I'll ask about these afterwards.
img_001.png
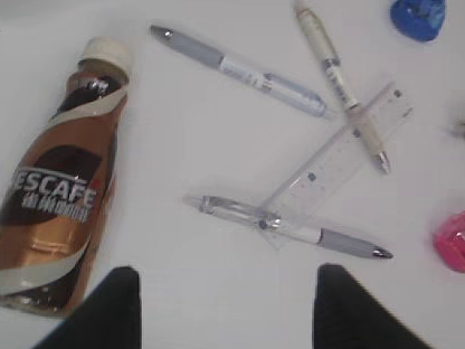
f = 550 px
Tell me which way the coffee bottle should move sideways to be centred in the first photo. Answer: Right
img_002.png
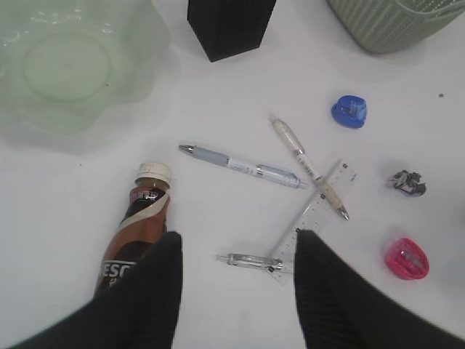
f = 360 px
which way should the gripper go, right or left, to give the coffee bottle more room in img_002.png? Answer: Right
